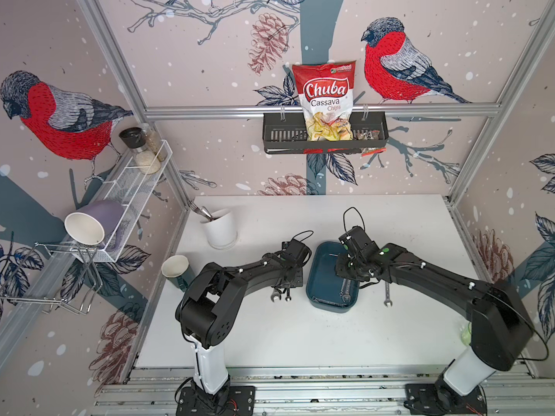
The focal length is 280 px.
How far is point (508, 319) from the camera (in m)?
0.487
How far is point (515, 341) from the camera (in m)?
0.460
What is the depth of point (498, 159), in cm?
98.8
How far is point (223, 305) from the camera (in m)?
0.500
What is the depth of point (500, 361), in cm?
45.6
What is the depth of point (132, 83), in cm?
86.3
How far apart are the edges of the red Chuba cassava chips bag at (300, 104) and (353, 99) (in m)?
0.160
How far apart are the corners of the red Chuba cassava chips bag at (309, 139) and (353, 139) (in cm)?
14.1
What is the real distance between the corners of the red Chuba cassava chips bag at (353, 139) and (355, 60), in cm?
21.9
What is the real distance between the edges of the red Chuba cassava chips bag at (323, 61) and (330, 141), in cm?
22.2
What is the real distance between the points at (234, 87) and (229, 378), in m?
0.855
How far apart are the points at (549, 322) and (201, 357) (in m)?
0.930
